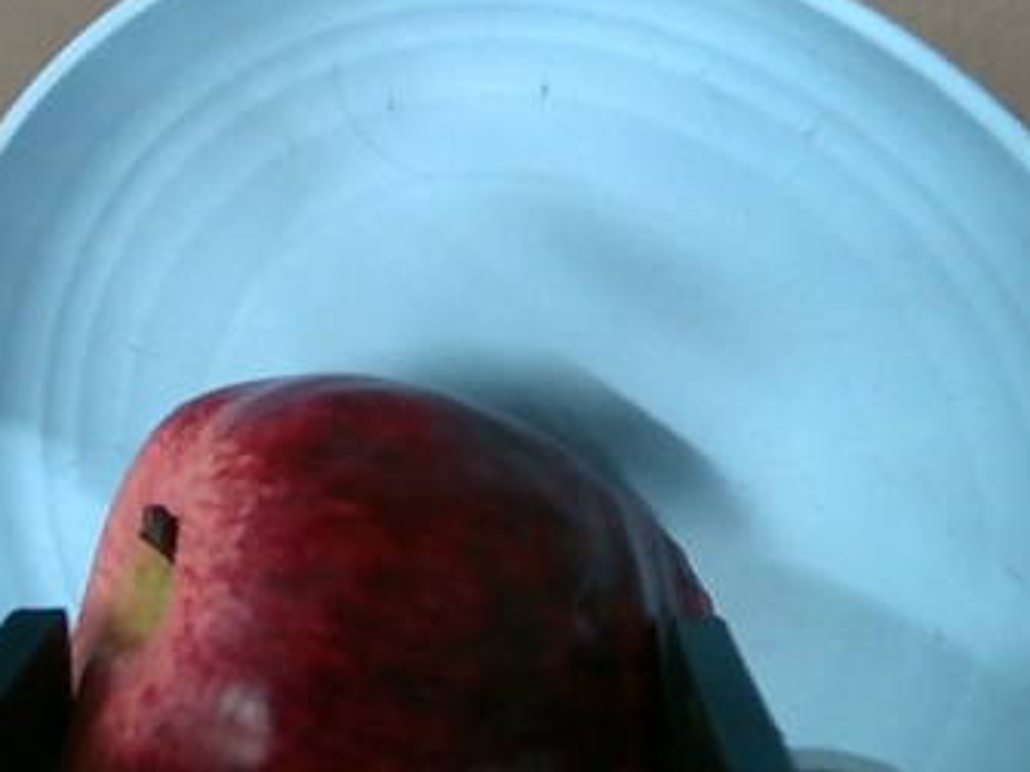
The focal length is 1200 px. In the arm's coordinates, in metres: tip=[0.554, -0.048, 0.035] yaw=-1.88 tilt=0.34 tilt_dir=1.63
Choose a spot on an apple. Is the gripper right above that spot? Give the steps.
Apple: at (364, 733)
Going straight down, the gripper lands at: (365, 697)
Error right in the image ~ 0.013 m
Error up in the image ~ 0.017 m (as if seen from straight overhead; perspective puts the point's pixel below the landing spot)
Image right, in the arm's axes = (cos(yaw), sin(yaw)) = (cos(-1.88), sin(-1.88)) = (-0.304, -0.953)
Image up, in the arm's axes = (-sin(yaw), cos(yaw)) = (0.953, -0.304)
Move = error right * image right + error up * image up = 0.013 * (-0.304, -0.953) + 0.017 * (0.953, -0.304) = (0.012, -0.018) m
Target = tip + move = (0.554, -0.048) + (0.012, -0.018) = (0.566, -0.066) m
Length of the move = sqrt(0.012**2 + (-0.018)**2) = 0.022 m
Lined up (within 0.02 m)? 0.022 >= 0.02, so no
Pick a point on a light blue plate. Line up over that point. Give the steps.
Light blue plate: at (585, 170)
Going straight down, the gripper lands at: (365, 697)
Error right in the image ~ 0.024 m
Error up in the image ~ 0.069 m
Image right, in the arm's axes = (cos(yaw), sin(yaw)) = (cos(-1.88), sin(-1.88)) = (-0.304, -0.953)
Image up, in the arm's axes = (-sin(yaw), cos(yaw)) = (0.953, -0.304)
Move = error right * image right + error up * image up = 0.024 * (-0.304, -0.953) + 0.069 * (0.953, -0.304) = (0.058, -0.044) m
Target = tip + move = (0.554, -0.048) + (0.058, -0.044) = (0.612, -0.092) m
Length of the move = sqrt(0.058**2 + (-0.044)**2) = 0.073 m
Already lined up (within 0.02 m)? 0.073 >= 0.02, so no
